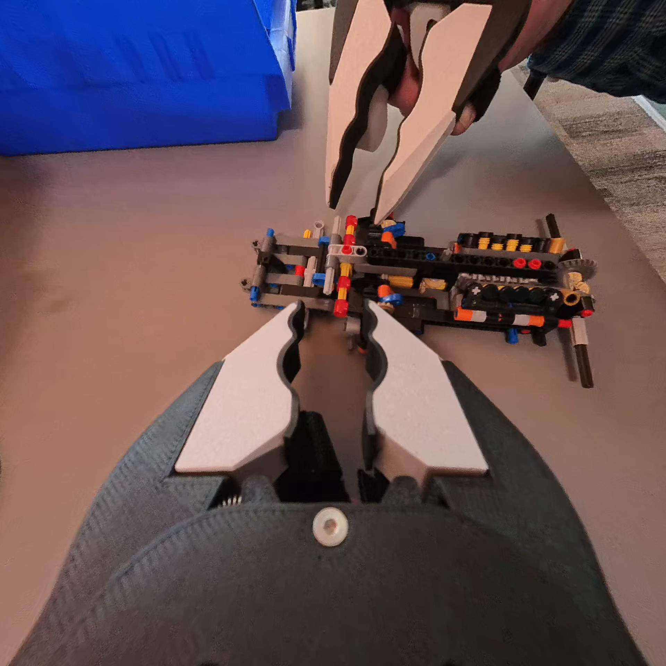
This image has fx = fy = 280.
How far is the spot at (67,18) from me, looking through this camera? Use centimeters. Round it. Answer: 17
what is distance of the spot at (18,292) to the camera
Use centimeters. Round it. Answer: 20
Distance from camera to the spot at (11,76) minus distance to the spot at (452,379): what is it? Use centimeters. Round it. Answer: 12
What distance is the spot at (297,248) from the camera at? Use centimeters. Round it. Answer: 19
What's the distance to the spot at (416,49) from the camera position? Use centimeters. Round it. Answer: 16
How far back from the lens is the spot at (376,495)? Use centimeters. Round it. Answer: 14
